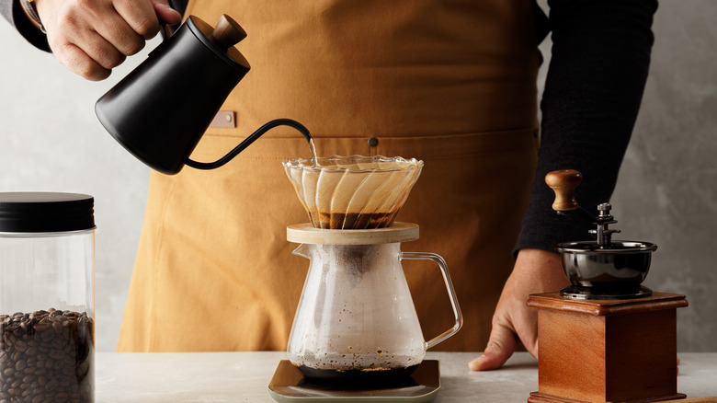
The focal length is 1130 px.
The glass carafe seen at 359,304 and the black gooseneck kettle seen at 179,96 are 25 cm apart.
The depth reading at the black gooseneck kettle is 103 cm.
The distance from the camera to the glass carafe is 106 cm.
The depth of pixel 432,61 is 145 cm.
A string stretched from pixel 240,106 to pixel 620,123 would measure 48 cm.
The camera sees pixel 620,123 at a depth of 136 cm.
